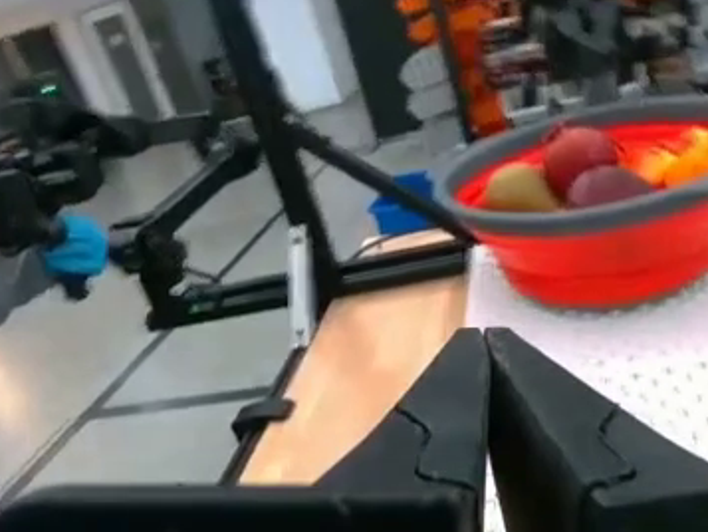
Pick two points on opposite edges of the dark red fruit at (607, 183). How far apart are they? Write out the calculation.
True size ≈ 3.6 cm
Endpoints: (569, 191), (640, 178)
Apparent size = √((640 − 569)² + (191 − 178)²) = 72 px
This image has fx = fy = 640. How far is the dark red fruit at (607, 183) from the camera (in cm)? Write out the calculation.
Distance = focal length × true size ÷ apparent size = 640 × 3.6 ÷ 72 = 32.0 cm
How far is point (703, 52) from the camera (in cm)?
232.6
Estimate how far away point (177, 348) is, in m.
3.02
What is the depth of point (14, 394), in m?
3.04
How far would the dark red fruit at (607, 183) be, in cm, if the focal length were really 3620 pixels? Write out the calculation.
Distance = focal length × true size ÷ apparent size = 3620 × 3.6 ÷ 72 = 181.0 cm
